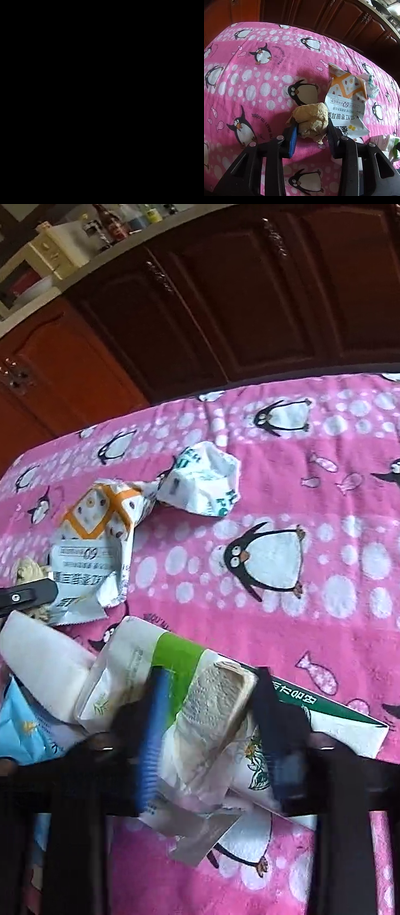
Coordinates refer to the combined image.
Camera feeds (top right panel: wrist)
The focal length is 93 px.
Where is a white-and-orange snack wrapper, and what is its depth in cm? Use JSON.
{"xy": [346, 96], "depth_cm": 14.2}
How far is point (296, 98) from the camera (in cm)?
14.2
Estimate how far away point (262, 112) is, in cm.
11.8
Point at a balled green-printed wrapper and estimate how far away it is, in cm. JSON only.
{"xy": [372, 87], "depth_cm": 16.3}
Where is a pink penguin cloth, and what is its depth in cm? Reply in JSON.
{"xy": [245, 75], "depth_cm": 12.4}
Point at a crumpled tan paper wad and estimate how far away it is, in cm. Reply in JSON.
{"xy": [312, 120], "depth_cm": 10.2}
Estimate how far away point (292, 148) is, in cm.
7.2
